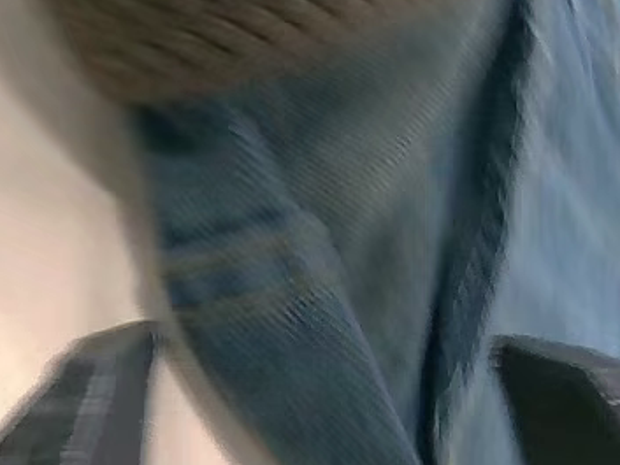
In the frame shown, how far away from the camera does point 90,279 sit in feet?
0.362

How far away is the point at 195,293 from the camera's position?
108 mm

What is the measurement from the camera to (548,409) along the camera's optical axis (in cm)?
8.8

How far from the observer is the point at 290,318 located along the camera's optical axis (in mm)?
112

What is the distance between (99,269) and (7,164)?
0.071ft

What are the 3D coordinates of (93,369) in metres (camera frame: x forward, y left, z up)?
(0.078, 0.025, -0.016)

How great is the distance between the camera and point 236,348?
0.362 feet

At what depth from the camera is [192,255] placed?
10.7 centimetres

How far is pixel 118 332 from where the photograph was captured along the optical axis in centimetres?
8.6

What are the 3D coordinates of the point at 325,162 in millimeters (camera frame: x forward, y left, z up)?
(117, -3, 12)

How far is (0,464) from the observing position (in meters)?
0.064

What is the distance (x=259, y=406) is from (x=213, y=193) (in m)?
0.036

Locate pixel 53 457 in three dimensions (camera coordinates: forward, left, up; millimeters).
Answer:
(66, 25, -22)

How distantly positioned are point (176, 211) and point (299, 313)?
1.01 inches

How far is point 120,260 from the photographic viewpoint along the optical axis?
112mm
